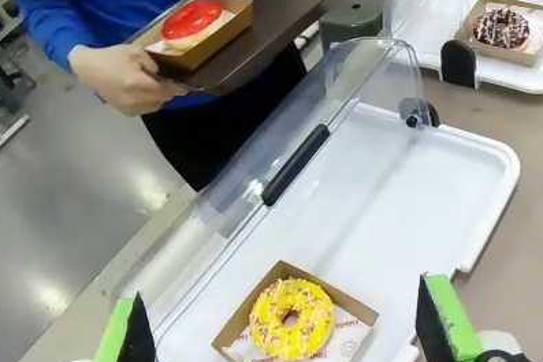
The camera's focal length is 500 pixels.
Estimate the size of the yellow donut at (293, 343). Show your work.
True span ≈ 9.3 cm
Opposite edges: (262, 350), (322, 290)
Span in the image = √((322 − 262)² + (350 − 290)²) = 85 px
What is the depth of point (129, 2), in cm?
75.9
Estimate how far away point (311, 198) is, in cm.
64.9
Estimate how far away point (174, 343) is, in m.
0.564
